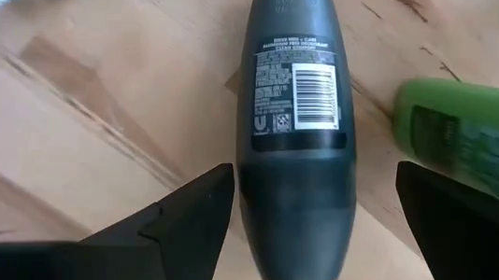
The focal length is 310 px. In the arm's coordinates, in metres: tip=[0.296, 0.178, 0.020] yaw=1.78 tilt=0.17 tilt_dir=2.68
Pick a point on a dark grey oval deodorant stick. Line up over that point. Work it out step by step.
Dark grey oval deodorant stick: pixel (295, 147)
Going straight down, the gripper lands at: (322, 173)
Error right in the picture ≈ -0.010 m
Error up in the picture ≈ 0.012 m
Picture right, in the arm's axes = (cos(yaw), sin(yaw)) = (cos(1.78), sin(1.78)) = (-0.208, 0.978)
Picture up, in the arm's axes = (-sin(yaw), cos(yaw)) = (-0.978, -0.208)
Move = error right · picture right + error up · picture up = -0.010 · (-0.208, 0.978) + 0.012 · (-0.978, -0.208) = (-0.010, -0.012) m
Target = tip + move = (0.296, 0.178) + (-0.010, -0.012) = (0.286, 0.166) m
Distance to move = √((-0.010)² + (-0.012)²) = 0.016 m
Lined up already (within 0.02 m)? 0.016 < 0.02, so yes
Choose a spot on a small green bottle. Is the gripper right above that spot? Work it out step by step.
Small green bottle: pixel (498, 136)
Going straight down, the gripper lands at: (322, 173)
Error right in the picture ≈ 0.043 m
Error up in the picture ≈ 0.020 m
Picture right, in the arm's axes = (cos(yaw), sin(yaw)) = (cos(1.78), sin(1.78)) = (-0.208, 0.978)
Picture up, in the arm's axes = (-sin(yaw), cos(yaw)) = (-0.978, -0.208)
Move = error right · picture right + error up · picture up = 0.043 · (-0.208, 0.978) + 0.020 · (-0.978, -0.208) = (-0.029, 0.038) m
Target = tip + move = (0.296, 0.178) + (-0.029, 0.038) = (0.267, 0.216) m
Distance to move = √((-0.029)² + 0.038²) = 0.048 m
Lined up (within 0.02 m)? 0.048 ≥ 0.02, so no
